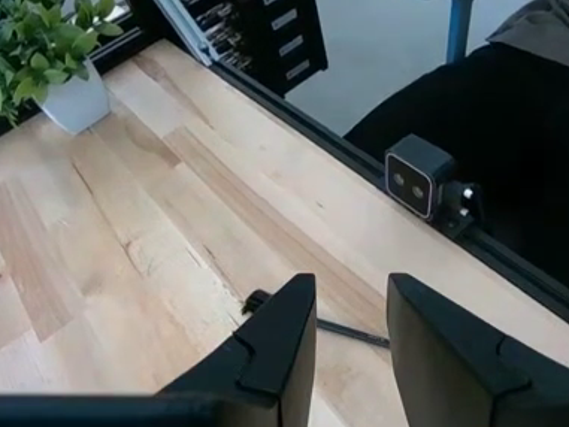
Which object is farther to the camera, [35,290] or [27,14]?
[27,14]

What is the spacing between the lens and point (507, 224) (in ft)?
1.78

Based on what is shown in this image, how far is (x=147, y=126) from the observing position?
1.676 ft

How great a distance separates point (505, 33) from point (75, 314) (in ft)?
2.10

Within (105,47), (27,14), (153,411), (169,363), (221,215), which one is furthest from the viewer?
(105,47)

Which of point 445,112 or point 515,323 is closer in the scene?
point 515,323

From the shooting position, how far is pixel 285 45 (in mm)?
721

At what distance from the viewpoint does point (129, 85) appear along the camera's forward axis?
0.57 metres

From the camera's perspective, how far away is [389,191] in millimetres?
364

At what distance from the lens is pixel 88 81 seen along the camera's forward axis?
0.48 metres

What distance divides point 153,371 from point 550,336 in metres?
0.26

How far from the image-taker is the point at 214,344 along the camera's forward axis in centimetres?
33.8

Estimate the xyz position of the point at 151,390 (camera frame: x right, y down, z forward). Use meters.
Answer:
(-0.089, 0.118, 0.329)

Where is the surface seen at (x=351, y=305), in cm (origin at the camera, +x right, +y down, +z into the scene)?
(4.6, 6.3, 32.9)

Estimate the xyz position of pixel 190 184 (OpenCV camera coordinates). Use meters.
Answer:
(-0.084, -0.026, 0.441)

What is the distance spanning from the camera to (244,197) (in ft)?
1.36

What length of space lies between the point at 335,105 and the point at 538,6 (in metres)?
0.99

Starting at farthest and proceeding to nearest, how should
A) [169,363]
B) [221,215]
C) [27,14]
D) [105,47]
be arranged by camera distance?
[105,47], [27,14], [221,215], [169,363]

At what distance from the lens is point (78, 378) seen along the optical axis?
348 millimetres

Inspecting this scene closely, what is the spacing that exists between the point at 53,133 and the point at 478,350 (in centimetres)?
56.2

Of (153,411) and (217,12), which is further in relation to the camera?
(217,12)

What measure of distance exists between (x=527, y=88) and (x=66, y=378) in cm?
59.8

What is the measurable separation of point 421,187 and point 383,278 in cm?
6.9
